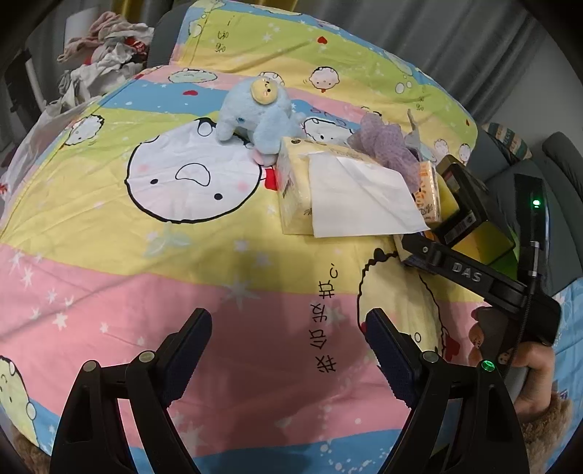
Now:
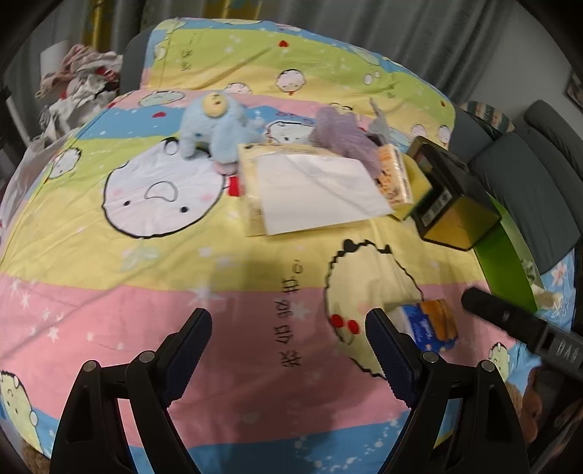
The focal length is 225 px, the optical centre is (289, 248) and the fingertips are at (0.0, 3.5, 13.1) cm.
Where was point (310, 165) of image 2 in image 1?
[356, 171]
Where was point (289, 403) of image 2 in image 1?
[321, 408]
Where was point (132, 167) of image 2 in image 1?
[161, 143]
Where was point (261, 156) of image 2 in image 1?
[313, 155]
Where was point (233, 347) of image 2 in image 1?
[268, 349]
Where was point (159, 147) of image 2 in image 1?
[191, 126]
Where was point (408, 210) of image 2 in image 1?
[434, 227]
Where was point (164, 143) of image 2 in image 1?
[198, 123]
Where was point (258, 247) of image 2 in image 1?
[296, 246]
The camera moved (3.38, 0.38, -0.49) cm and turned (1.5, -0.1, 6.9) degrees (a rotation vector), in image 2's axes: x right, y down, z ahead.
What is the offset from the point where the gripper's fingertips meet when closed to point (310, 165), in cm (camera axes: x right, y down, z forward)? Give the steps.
Match in image 1: (356, 171)
Lens distortion: too large to triangulate
Depth by eye ≈ 19.8 cm
Right of the camera ≈ 2.0 cm
Down from the camera ≈ -7.8 cm
From the fingertips = (right, down, depth) - fingertips = (2.0, -7.8, 19.8) - (0.0, 3.5, 13.1) = (2.0, -11.3, 6.7) cm
Between the fingers? no
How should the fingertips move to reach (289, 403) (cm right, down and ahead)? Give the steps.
Match in image 1: (321, 408)
Lens distortion: too large to triangulate
Depth by eye ≈ 12.3 cm
Right of the camera ≈ 0.0 cm
Down from the camera ≈ 10.2 cm
From the fingertips = (right, down, depth) - fingertips = (0.0, 10.2, 12.3) - (0.0, 3.5, 13.1) = (0.0, 6.7, -0.8) cm
Between the fingers? no
